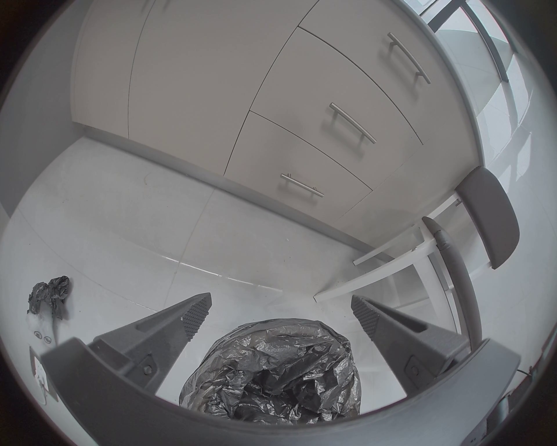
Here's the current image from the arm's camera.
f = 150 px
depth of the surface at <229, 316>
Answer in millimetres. 343mm.
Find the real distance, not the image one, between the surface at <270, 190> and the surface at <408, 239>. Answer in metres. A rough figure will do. 0.76m.
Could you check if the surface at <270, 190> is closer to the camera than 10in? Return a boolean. False
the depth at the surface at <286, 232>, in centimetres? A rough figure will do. 62cm.
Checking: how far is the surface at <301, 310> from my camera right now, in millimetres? 452mm.
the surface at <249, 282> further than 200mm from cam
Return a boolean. True
